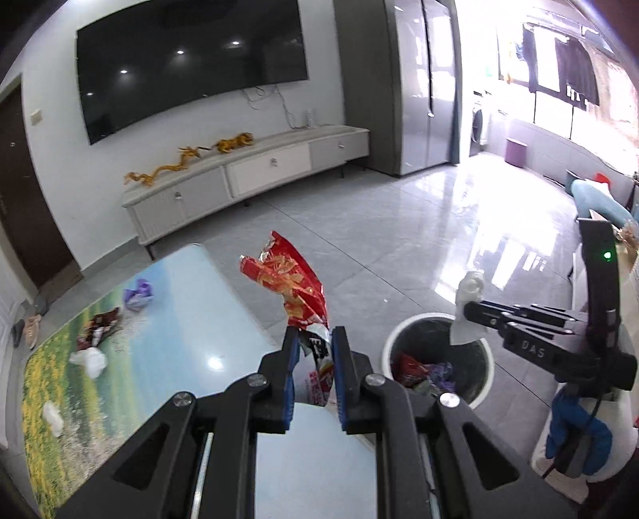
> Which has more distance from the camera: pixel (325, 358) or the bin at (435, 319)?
The bin at (435, 319)
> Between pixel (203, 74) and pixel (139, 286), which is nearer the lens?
Pixel (139, 286)
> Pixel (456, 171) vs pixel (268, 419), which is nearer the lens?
Pixel (268, 419)
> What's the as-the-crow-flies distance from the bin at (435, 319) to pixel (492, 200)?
166.2 cm
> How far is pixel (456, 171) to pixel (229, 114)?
207.7 cm
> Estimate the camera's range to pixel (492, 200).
153.0 cm
